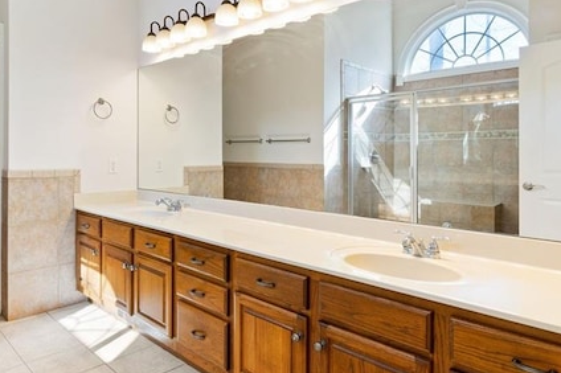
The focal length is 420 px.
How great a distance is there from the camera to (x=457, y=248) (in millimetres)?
1784

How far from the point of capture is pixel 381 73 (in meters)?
2.07

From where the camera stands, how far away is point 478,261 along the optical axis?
169 cm

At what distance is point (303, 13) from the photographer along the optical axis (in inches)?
88.8

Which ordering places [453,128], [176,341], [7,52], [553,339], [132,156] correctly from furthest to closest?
1. [132,156]
2. [7,52]
3. [176,341]
4. [453,128]
5. [553,339]

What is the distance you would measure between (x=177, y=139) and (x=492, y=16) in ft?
7.28

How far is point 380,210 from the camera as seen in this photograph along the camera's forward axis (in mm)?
2050

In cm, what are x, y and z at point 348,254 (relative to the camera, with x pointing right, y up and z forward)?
(27, -28, 177)

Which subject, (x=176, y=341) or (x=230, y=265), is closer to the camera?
(x=230, y=265)

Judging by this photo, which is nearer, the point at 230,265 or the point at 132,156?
the point at 230,265

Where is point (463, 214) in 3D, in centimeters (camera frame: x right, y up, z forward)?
(75, -11, 182)

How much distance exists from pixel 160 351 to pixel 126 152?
5.34ft

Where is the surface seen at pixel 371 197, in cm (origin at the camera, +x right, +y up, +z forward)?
(43, -5, 210)

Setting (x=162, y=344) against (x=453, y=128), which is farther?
(x=162, y=344)

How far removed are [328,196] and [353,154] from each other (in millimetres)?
256

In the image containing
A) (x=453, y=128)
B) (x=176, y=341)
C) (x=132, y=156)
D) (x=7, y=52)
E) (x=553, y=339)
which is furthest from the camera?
(x=132, y=156)

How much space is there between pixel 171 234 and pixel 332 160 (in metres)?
0.95

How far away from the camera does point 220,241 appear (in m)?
1.97

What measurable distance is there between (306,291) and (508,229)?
807mm

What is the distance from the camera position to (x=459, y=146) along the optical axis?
186 cm

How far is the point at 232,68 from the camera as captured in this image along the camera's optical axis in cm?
277

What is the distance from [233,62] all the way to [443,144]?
1469mm

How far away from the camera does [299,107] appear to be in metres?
2.44
